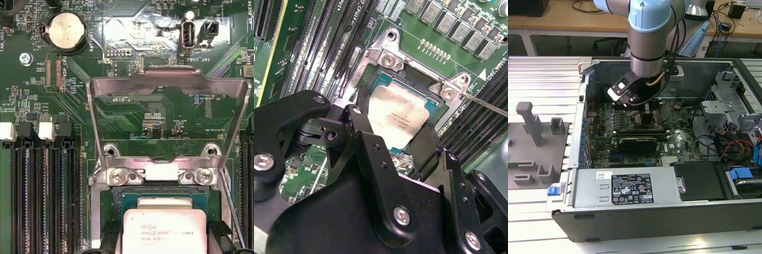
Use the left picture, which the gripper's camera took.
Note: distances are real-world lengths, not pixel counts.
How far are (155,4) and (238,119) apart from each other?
3.16 inches

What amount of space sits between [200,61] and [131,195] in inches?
3.26

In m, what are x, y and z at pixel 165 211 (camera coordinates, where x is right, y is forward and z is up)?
(0.020, 0.151, -0.044)

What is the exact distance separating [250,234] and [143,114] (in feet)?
0.290

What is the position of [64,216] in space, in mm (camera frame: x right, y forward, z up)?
(-34, 164, -50)

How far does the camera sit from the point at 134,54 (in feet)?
0.535

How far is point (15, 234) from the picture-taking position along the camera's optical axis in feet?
0.542

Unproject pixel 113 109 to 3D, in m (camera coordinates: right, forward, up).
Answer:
(-0.007, 0.164, 0.010)

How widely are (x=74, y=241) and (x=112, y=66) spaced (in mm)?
100

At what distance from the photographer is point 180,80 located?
16.0 centimetres

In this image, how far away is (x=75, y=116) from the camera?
0.165 meters

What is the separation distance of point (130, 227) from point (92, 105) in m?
0.069

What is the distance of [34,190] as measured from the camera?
16.4 centimetres

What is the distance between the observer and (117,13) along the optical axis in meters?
0.164

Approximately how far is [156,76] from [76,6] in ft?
0.201

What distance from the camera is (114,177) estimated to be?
158 millimetres

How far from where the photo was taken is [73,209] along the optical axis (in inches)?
6.44

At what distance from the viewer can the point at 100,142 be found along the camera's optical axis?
0.536 ft
